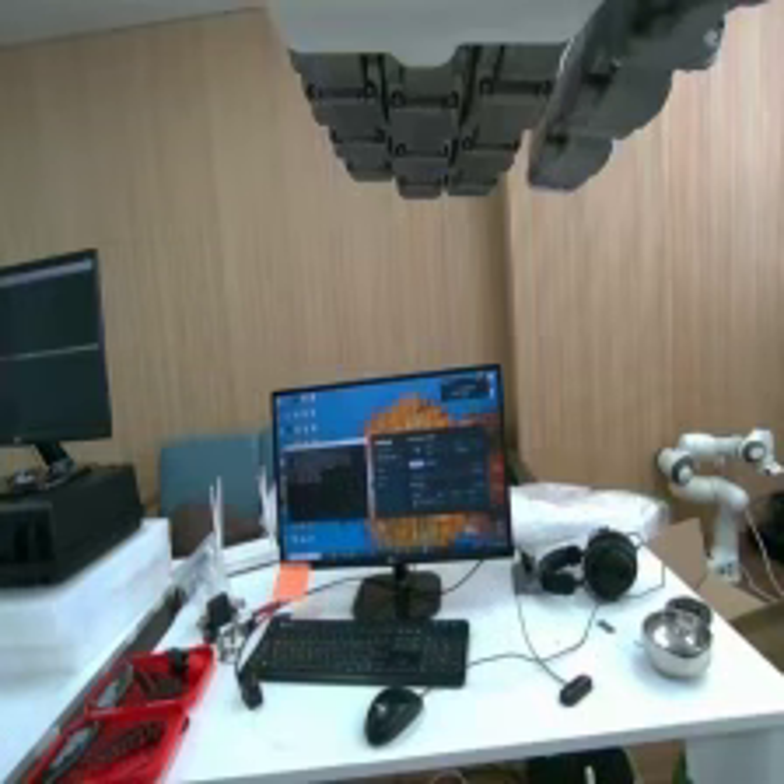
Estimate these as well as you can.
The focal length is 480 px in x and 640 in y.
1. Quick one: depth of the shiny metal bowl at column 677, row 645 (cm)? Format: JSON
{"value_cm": 80.8}
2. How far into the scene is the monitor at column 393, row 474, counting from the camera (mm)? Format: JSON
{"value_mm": 1100}
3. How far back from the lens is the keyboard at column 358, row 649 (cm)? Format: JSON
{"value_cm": 95.7}
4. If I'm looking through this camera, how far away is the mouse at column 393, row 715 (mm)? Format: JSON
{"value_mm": 768}
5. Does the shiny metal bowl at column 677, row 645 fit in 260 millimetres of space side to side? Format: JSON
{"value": true}
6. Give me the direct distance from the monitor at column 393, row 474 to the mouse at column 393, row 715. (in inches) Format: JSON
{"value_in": 16.3}
